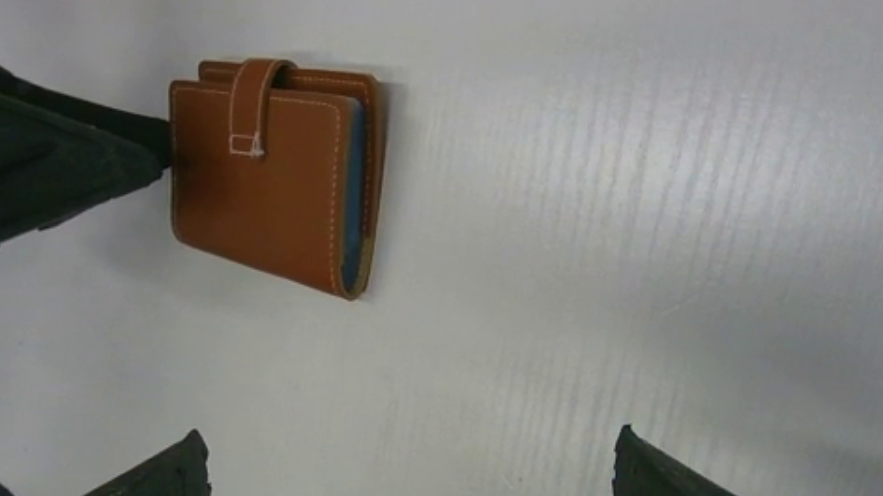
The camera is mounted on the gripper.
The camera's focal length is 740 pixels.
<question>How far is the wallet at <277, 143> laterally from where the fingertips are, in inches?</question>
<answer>Left 2.0 inches</answer>
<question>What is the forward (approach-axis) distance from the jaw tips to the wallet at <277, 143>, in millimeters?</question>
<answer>152 millimeters</answer>
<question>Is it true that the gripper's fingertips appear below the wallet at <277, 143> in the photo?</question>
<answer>Yes</answer>
